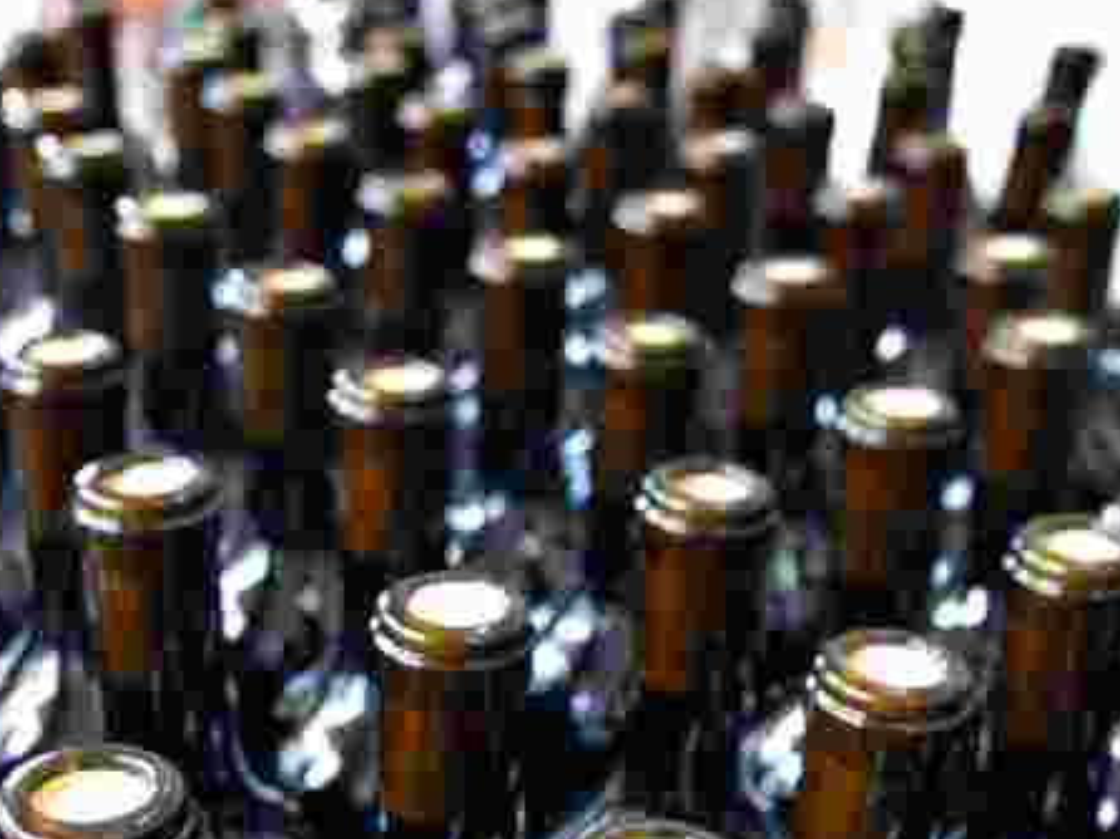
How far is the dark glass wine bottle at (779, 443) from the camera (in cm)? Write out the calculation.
Edges: (793, 252), (769, 676)
Real span ≈ 17.5 cm
Apparent span = √((793 − 769)² + (676 − 252)²) = 425 px
Focal length ≈ 1700 px
Depth = focal length × real span ÷ apparent span = 1700 × 17.5 ÷ 425 = 70.0 cm
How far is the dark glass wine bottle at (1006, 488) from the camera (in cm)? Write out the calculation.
Edges: (1025, 310), (981, 625)
Real span ≈ 12.6 cm
Apparent span = √((1025 − 981)² + (625 − 310)²) = 318 px
Depth = focal length × real span ÷ apparent span = 1700 × 12.6 ÷ 318 = 67.4 cm
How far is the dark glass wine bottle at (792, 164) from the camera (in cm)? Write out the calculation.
Edges: (801, 95), (784, 250)
Real span ≈ 8.7 cm
Apparent span = √((801 − 784)² + (250 − 95)²) = 156 px
Depth = focal length × real span ÷ apparent span = 1700 × 8.7 ÷ 156 = 94.8 cm
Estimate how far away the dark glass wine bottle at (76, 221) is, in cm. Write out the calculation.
Edges: (87, 131), (73, 323)
Real span ≈ 9.1 cm
Apparent span = √((87 − 73)² + (323 − 131)²) = 193 px
Depth = focal length × real span ÷ apparent span = 1700 × 9.1 ÷ 193 = 80.2 cm
